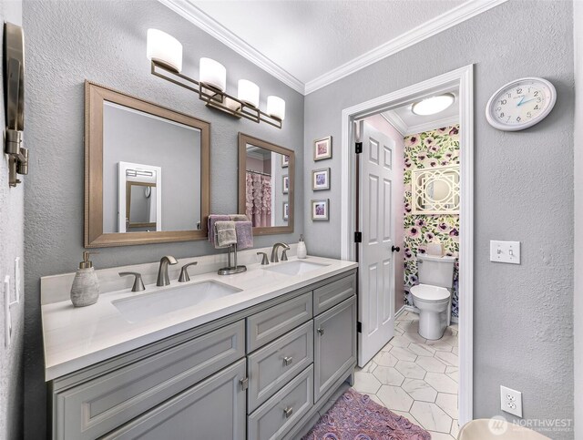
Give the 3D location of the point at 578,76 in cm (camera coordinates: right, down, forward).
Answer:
(125, -62, 101)

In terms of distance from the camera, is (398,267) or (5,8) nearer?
(5,8)

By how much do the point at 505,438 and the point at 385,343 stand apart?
1284mm

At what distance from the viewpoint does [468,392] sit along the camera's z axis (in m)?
1.34

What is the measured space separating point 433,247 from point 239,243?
2.40 metres

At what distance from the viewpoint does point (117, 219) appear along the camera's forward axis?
115cm

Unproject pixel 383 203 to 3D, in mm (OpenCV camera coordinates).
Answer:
(893, -160, 2268)

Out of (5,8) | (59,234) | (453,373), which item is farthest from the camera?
(453,373)

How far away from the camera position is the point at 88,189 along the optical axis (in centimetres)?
107

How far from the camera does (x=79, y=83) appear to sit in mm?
1055

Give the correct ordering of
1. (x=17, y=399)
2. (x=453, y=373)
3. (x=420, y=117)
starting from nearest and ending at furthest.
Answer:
(x=17, y=399) < (x=453, y=373) < (x=420, y=117)

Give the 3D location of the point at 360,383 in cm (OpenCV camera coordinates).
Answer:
(52, 125, 177)

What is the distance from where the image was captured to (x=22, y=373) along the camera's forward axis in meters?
0.86

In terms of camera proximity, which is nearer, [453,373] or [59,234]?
[59,234]

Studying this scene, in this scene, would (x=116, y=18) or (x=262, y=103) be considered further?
(x=262, y=103)

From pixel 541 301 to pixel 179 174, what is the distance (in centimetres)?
204

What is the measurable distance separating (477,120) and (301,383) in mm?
1790

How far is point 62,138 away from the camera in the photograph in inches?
39.9

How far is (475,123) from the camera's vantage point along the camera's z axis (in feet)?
4.41

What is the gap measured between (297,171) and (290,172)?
4.6 inches

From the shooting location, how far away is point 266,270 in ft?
5.23

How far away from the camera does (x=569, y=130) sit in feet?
3.60

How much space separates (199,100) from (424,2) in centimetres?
146
